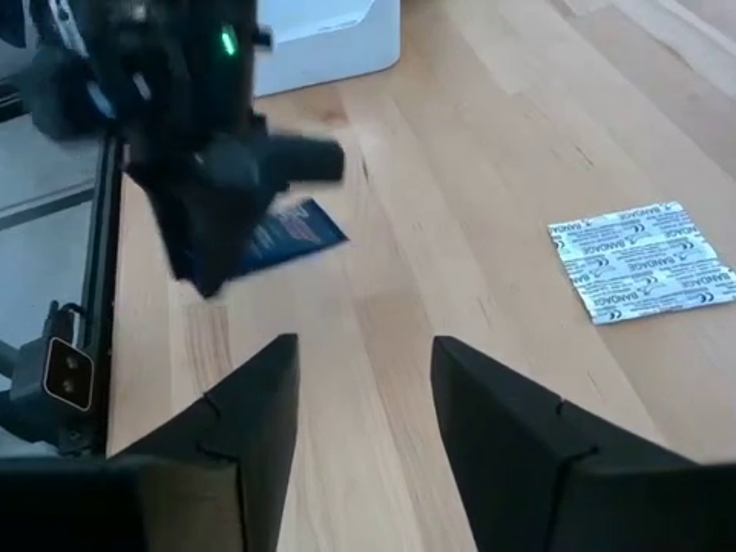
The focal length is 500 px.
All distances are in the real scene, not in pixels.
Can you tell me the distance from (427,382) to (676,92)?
1.068ft

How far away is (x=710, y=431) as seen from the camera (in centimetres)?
28.1

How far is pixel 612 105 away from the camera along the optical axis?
0.431 meters

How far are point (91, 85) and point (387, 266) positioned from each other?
9.02 inches

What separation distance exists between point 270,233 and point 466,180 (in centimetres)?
17.8

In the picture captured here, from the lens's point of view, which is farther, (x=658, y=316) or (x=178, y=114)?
(x=658, y=316)

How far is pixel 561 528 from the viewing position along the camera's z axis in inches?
2.47

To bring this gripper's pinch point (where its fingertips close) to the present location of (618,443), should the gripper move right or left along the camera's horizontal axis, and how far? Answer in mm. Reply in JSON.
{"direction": "right", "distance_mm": 31}

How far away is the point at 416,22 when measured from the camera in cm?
55.4

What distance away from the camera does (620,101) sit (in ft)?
1.417

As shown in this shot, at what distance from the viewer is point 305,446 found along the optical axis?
306 millimetres

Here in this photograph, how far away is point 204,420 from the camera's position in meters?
0.065

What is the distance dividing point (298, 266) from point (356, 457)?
0.505 ft

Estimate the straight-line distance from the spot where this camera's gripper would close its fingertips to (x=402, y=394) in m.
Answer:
0.215

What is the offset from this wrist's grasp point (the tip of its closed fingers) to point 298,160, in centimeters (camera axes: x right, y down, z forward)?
(-3.1, -6.7, 10.1)

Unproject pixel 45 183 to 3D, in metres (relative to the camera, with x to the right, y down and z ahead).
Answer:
(-1.264, -0.364, 1.836)

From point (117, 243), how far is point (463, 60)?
0.379 metres

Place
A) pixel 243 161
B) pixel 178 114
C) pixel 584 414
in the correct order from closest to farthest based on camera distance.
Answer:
1. pixel 584 414
2. pixel 243 161
3. pixel 178 114

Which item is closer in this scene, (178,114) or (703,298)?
(178,114)

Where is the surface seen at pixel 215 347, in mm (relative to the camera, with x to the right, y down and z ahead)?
(-112, 52, 357)

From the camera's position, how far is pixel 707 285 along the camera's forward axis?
1.071 ft

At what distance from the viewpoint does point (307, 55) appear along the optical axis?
48.7 cm

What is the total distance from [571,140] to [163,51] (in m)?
0.325

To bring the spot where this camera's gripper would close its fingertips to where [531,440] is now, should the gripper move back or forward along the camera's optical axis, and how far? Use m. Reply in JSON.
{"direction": "back", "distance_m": 0.041}

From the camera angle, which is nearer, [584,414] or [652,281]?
[584,414]

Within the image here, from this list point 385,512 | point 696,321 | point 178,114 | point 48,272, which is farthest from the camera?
point 48,272

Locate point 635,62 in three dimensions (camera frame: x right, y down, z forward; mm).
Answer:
(235, -189, 457)
